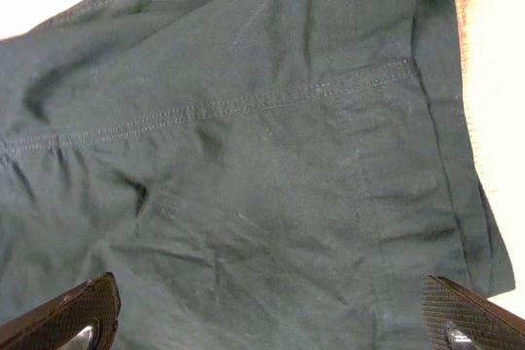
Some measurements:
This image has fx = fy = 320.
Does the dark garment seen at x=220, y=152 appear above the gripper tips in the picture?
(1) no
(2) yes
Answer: (2)
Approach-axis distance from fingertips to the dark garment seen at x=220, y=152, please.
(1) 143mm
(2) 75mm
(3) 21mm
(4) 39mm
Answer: (1)
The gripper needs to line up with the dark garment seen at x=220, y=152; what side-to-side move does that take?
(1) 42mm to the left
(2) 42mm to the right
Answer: (1)
